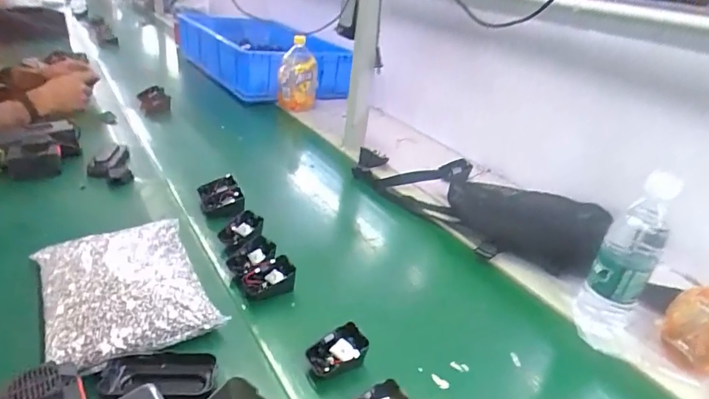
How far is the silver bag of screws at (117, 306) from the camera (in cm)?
57.0
